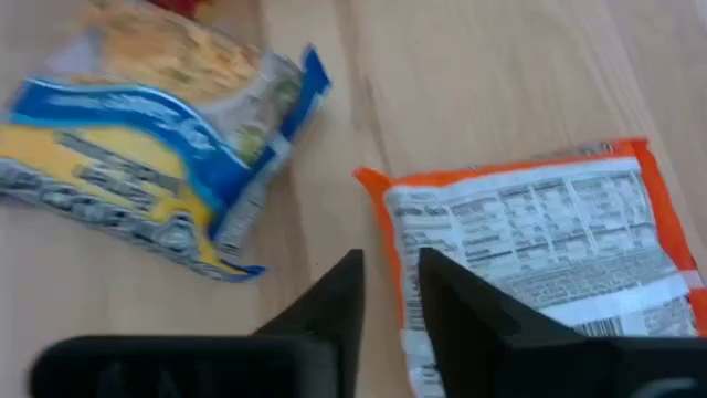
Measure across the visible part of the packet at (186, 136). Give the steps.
Actual span ≈ 11.7 cm
Edges: (26, 80), (278, 169)
Apparent span = √((278 - 26)² + (169 - 80)²) = 267 px
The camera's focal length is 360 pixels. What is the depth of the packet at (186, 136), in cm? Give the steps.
Distance from the camera = focal length · actual span / apparent span = 360 · 11.7 / 267 = 15.8 cm
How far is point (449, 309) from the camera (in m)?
0.079
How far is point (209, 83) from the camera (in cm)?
14.9
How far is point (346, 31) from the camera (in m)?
0.188
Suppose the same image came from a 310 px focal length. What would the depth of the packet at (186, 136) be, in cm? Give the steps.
Distance from the camera = focal length · actual span / apparent span = 310 · 11.7 / 267 = 13.6 cm
